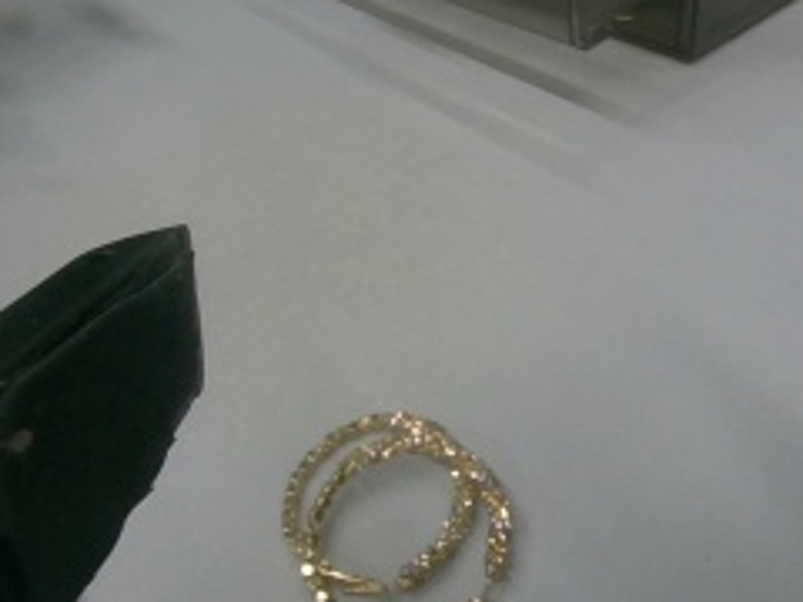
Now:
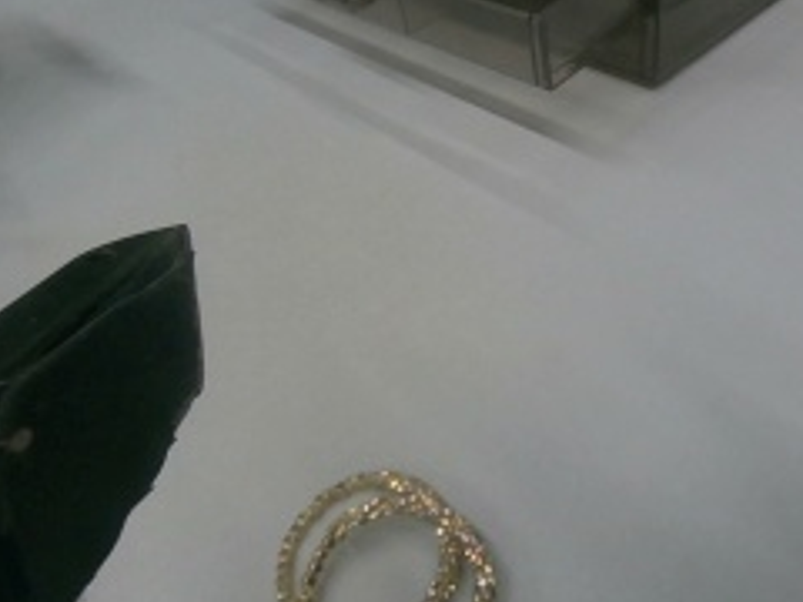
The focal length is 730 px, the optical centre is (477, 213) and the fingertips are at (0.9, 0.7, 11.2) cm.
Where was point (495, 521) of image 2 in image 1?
[513, 468]
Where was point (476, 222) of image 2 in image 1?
[503, 182]
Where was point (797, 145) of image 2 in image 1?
out of view
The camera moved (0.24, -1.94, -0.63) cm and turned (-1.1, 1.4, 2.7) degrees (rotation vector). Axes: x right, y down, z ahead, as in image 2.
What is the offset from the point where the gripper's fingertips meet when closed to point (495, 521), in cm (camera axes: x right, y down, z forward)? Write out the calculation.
In image 1: (513, 468)
Lens distortion: small
Corrected for the turn = (513, 468) rotated by (1.1, -1.4, -2.7) degrees = (507, 451)
Shift in y = 451 - 521 = -70 px
Pixels from centre = 451 - 213 = 238 px
Depth = (focal length * move down - pixels from centre * move ahead) / shift = (730 * (-1.94) - 238 * (-0.63)) / (-70) = (-1416.2 - (-149.94)) / (-70) = -1266.26 / (-70) = 18.1 cm
Right of the camera = (x - centre x) * depth / focal length = (495 - 477) * 18.1 / 730 = 0.4 cm
Down from the camera = (y - centre y) * depth / focal length = (521 - 213) * 18.1 / 730 = 7.6 cm
Offset = (right, down, depth) - fingertips = (0.4, 7.6, 18.1) - (0.9, 0.7, 11.2) = (-0.5, 6.9, 6.9) cm
Between the fingers? no
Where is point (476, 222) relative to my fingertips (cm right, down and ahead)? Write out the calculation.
In image 1: (503, 182)
Lens distortion: small
Corrected for the turn = (503, 182) rotated by (1.1, -1.4, -2.7) degrees = (483, 167)
Shift in y = 167 - 222 = -55 px
Pixels from centre = 167 - 213 = -46 px
Depth = (focal length * move down - pixels from centre * move ahead) / shift = (730 * (-1.94) - (-46) * (-0.63)) / (-55) = (-1416.2 - 28.98) / (-55) = -1445.18 / (-55) = 26.3 cm
Right of the camera = (x - centre x) * depth / focal length = (476 - 477) * 26.3 / 730 = 0.0 cm
Down from the camera = (y - centre y) * depth / focal length = (222 - 213) * 26.3 / 730 = 0.3 cm
Offset = (right, down, depth) - fingertips = (0.0, 0.3, 26.3) - (0.9, 0.7, 11.2) = (-0.9, -0.4, 15.1) cm
Between the fingers? no
